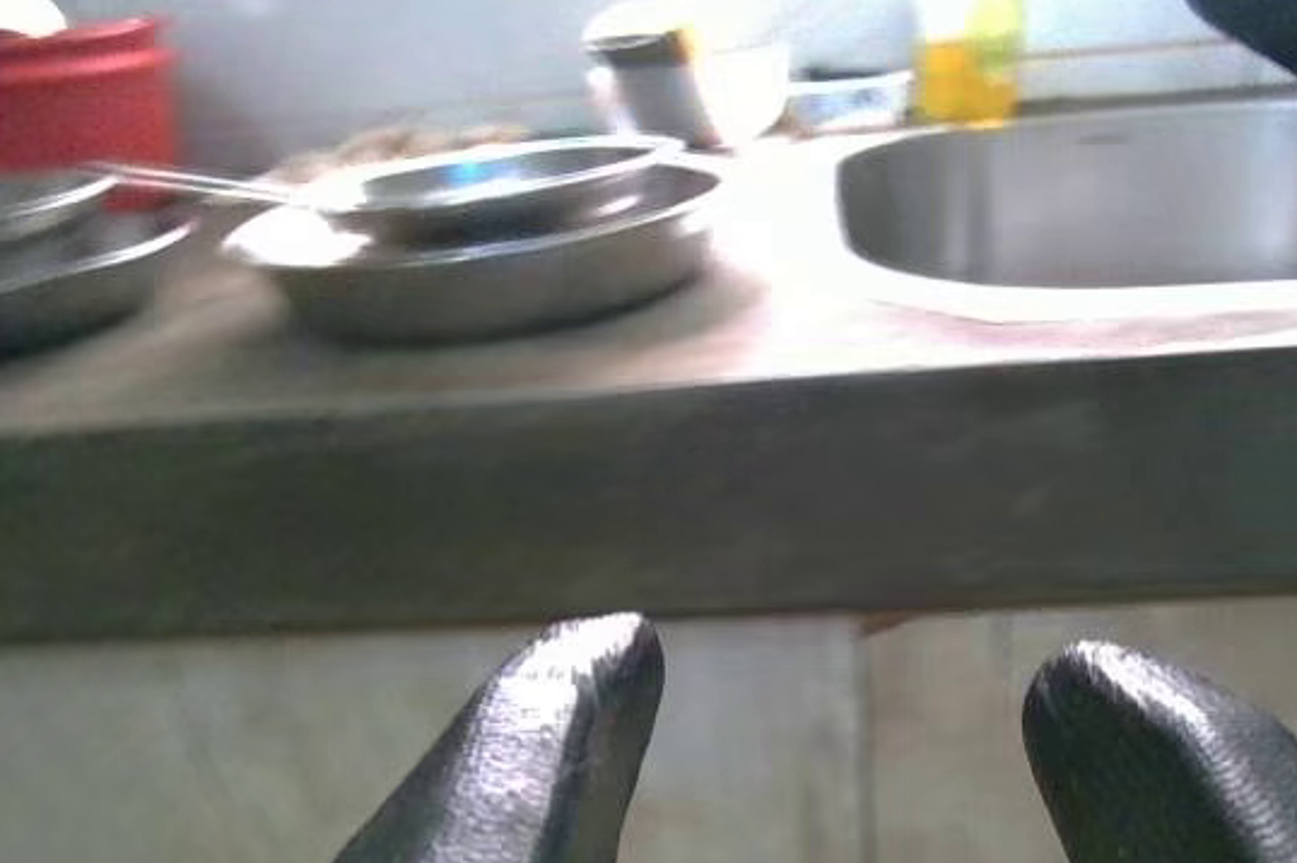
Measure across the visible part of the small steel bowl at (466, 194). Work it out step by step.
Actual size: about 10.8 cm
Endpoints: (323, 214), (641, 171)
Size in pixels = sqrt((641 - 323)^2 + (214 - 171)^2) = 321 px
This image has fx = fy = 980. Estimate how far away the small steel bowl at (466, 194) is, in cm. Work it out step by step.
Distance = focal length * actual size / size in pixels = 980 * 10.8 / 321 = 33.0 cm
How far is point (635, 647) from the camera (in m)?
0.094
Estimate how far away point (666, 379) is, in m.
0.288
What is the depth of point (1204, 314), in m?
0.300
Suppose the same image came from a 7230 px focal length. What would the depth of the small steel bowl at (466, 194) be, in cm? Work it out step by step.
Distance = focal length * actual size / size in pixels = 7230 * 10.8 / 321 = 243.3 cm
